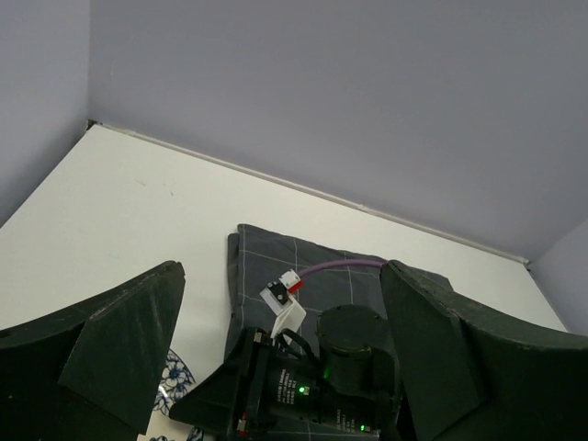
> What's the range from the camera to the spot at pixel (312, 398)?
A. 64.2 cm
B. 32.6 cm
B
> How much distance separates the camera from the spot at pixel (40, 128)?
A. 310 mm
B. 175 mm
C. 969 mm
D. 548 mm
D
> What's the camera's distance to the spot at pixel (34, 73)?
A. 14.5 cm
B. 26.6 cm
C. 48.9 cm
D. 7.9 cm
C
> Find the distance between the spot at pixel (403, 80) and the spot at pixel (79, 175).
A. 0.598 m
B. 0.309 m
A
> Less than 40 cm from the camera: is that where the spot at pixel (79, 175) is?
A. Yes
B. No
B
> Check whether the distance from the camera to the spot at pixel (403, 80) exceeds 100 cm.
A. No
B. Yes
A
